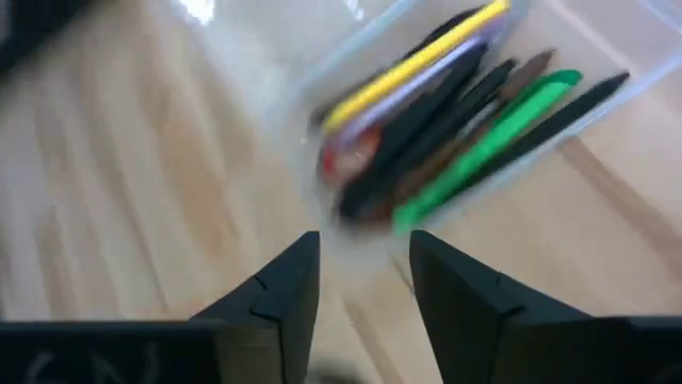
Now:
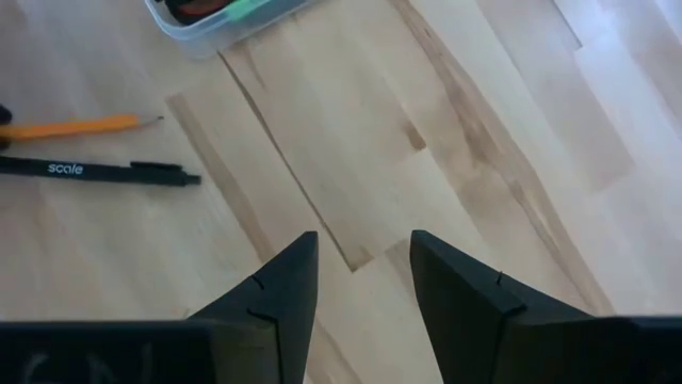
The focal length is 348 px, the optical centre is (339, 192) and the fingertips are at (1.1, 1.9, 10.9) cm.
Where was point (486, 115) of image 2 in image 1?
out of view
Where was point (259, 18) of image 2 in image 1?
[429, 218]
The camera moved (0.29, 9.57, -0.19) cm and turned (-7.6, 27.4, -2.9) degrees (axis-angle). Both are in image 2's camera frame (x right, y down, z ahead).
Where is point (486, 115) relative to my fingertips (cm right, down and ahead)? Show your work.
Same point in image 1: out of view, so can't triangulate
Depth ≈ 24.5 cm
Right of the camera = (x - centre x) * depth / focal length = (486 - 339) * 24.5 / 348 = 10.3 cm
Down from the camera = (y - centre y) * depth / focal length = (115 - 192) * 24.5 / 348 = -5.4 cm
Offset = (right, down, depth) - fingertips = (10.3, -5.4, 24.5) - (1.1, 1.9, 10.9) = (9.2, -7.3, 13.6) cm
Between the fingers? no
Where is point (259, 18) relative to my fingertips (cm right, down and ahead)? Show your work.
Same point in image 1: (429, 218)
Lens distortion: small
Without the rotation = (429, 218) rotated by (7.6, -27.4, 2.9) degrees = (259, 171)
Disparity in y = 171 - 18 = 153 px
Pixels from centre = 171 - 192 = -21 px
Depth = (focal length * move down - pixels from centre * move ahead) / disparity = (348 * 9.57 - (-21) * (-0.19)) / 153 = (3330.36 - 3.99) / 153 = 3326.37 / 153 = 21.7 cm
Right of the camera = (x - centre x) * depth / focal length = (259 - 339) * 21.7 / 348 = -5.0 cm
Down from the camera = (y - centre y) * depth / focal length = (18 - 192) * 21.7 / 348 = -10.8 cm
Offset = (right, down, depth) - fingertips = (-5.0, -10.8, 21.7) - (1.1, 1.9, 10.9) = (-6.1, -12.7, 10.8) cm
Between the fingers? no
